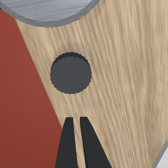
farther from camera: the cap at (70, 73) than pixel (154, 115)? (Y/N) N
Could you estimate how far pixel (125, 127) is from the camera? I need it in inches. Roughly 11.2 in
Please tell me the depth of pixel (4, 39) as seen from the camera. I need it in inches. Roughly 34.2 in
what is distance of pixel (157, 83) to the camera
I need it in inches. Roughly 9.9 in
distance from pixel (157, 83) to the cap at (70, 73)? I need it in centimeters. Roughly 12.2 cm
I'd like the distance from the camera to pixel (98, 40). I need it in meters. Roughly 0.217 m
